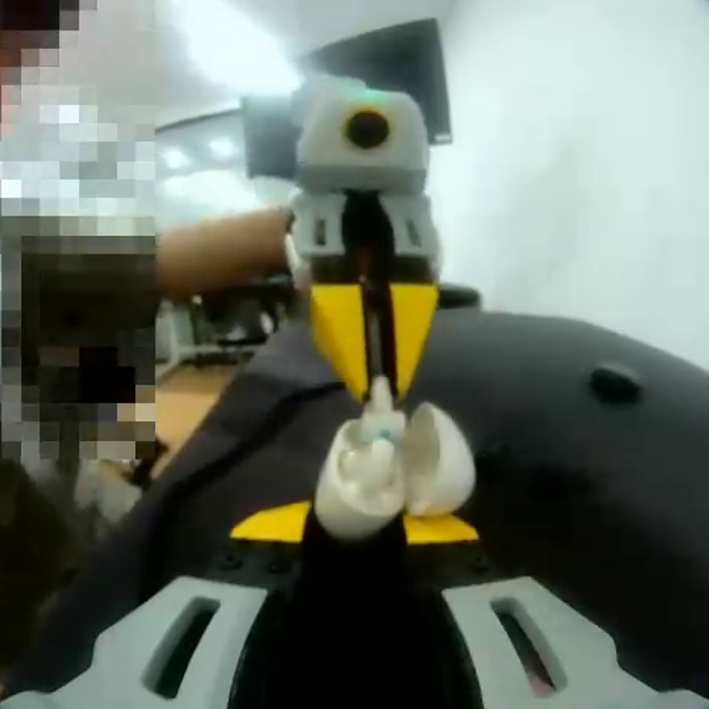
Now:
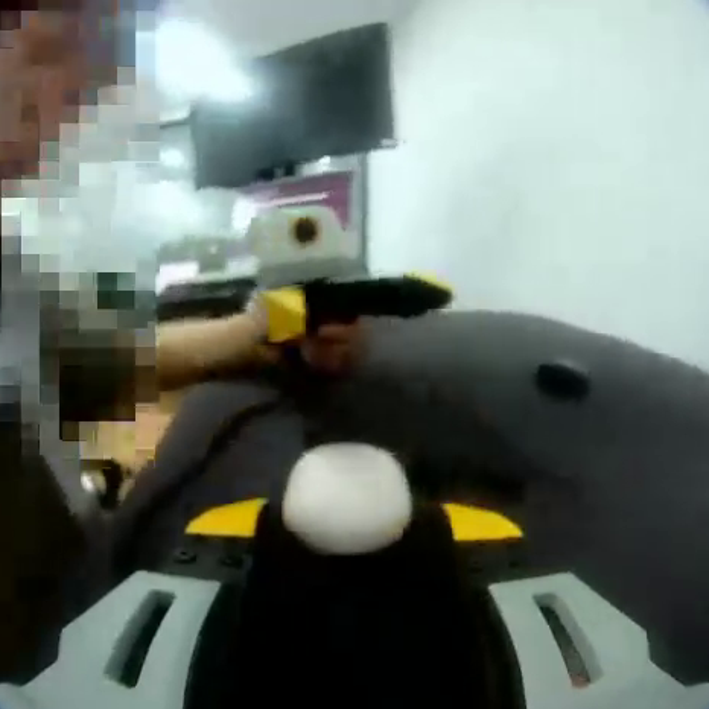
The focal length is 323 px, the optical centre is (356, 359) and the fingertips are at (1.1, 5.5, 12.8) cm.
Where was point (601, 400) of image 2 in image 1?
[653, 409]
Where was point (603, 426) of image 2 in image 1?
[654, 437]
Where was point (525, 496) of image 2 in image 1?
[573, 506]
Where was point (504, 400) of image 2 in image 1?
[558, 403]
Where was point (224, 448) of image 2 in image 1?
[266, 438]
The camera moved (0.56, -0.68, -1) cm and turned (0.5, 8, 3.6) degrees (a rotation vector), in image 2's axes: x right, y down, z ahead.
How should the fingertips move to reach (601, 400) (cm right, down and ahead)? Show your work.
In image 1: (653, 409)
Lens distortion: too large to triangulate
Depth by eye ~ 23.1 cm
Right of the camera ~ 22.5 cm
Down from the camera ~ 3.8 cm
From the fingertips = (right, down, depth) - fingertips = (22.5, 3.8, 23.1) - (1.1, 5.5, 12.8) = (21.4, -1.7, 10.3) cm
Would the fingertips close on that exact spot? no
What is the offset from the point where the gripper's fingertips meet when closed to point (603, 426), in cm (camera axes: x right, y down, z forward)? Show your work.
In image 1: (654, 437)
Lens distortion: too large to triangulate
Depth by eye ~ 18.8 cm
Right of the camera ~ 18.8 cm
Down from the camera ~ 5.1 cm
From the fingertips = (right, down, depth) - fingertips = (18.8, 5.1, 18.8) - (1.1, 5.5, 12.8) = (17.7, -0.4, 6.0) cm
Would the fingertips close on that exact spot? no
